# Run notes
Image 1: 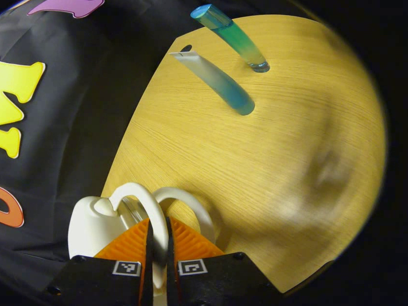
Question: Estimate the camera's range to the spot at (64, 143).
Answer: 0.333 m

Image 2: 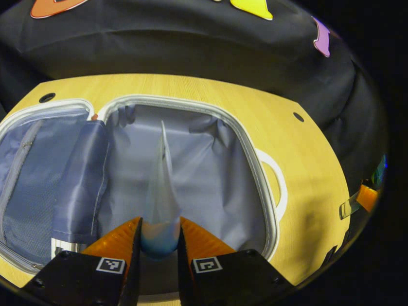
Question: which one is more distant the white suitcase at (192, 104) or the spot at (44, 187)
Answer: the white suitcase at (192, 104)

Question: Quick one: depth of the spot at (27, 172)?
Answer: 0.104 m

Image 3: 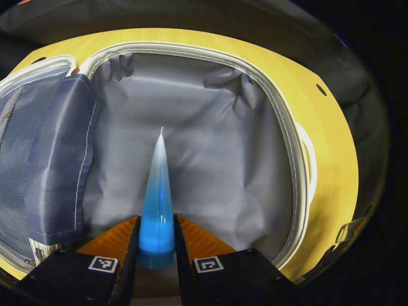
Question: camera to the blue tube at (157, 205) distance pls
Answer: 0.115 m

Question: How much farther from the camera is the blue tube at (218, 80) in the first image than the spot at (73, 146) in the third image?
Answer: 0.047 m

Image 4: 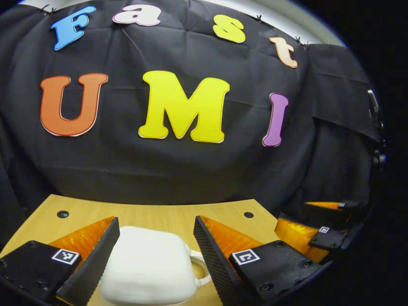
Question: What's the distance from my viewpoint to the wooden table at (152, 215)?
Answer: 0.608 m

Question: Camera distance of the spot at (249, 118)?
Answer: 0.712 m

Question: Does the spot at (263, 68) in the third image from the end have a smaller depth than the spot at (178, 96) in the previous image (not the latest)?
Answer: no

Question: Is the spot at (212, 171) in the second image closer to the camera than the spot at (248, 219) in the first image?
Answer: no

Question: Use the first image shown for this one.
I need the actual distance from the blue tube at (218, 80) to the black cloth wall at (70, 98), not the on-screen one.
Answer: 0.436 m

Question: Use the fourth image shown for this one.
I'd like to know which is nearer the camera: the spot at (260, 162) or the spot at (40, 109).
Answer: the spot at (40, 109)

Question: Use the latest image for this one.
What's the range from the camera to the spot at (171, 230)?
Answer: 0.544 m

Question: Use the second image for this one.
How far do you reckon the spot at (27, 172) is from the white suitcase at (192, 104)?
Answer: 0.283 m

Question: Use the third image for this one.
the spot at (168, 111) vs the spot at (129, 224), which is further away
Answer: the spot at (168, 111)

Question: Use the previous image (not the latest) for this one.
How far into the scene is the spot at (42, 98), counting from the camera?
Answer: 0.094 m

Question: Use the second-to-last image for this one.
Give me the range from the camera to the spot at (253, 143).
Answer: 0.182 m

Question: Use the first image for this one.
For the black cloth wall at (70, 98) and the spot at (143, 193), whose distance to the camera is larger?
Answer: the black cloth wall at (70, 98)

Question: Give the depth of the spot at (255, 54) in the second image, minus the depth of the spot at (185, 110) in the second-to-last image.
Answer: 0.212 m

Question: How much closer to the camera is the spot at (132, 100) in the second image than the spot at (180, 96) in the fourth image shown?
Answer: 0.351 m

